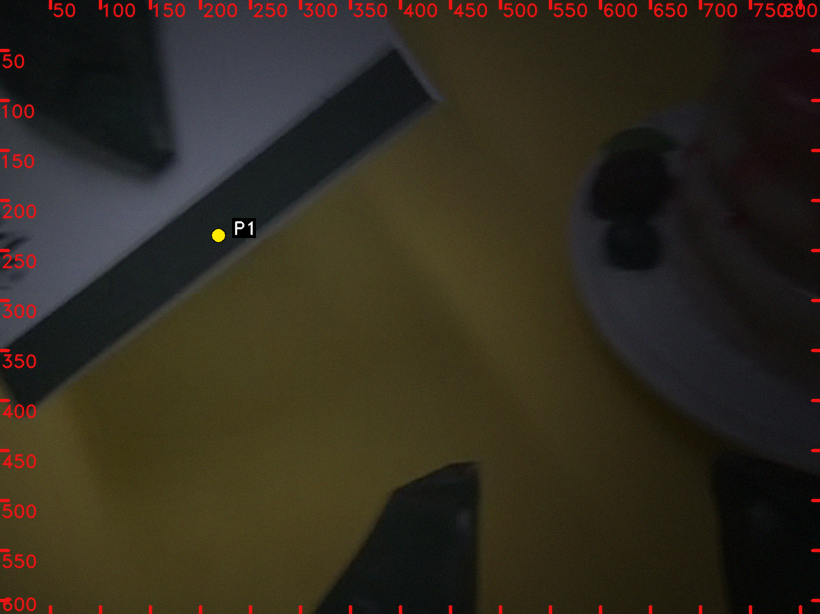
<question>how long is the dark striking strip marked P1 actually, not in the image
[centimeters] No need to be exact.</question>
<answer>close to 8cm</answer>
